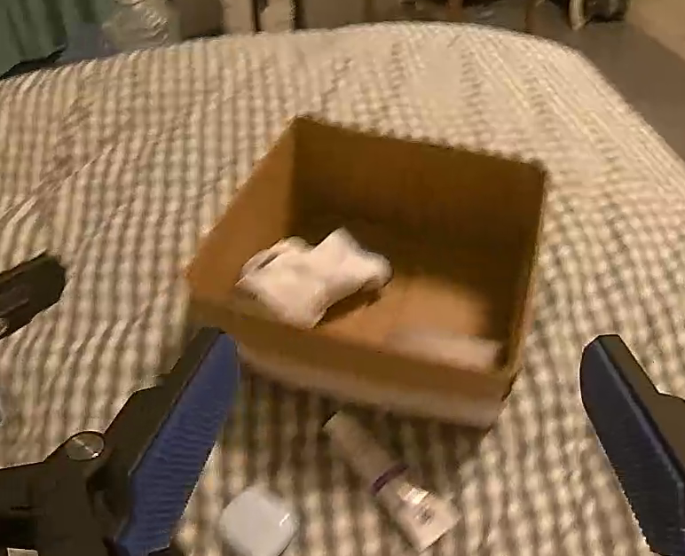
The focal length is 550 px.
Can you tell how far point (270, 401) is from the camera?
Around 0.416 meters.
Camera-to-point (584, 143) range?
Around 0.596 meters.
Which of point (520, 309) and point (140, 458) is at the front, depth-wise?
Point (140, 458).
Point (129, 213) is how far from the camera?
Around 0.523 meters.
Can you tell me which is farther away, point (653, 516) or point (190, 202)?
Point (190, 202).
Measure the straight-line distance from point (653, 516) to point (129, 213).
Around 0.531 meters.
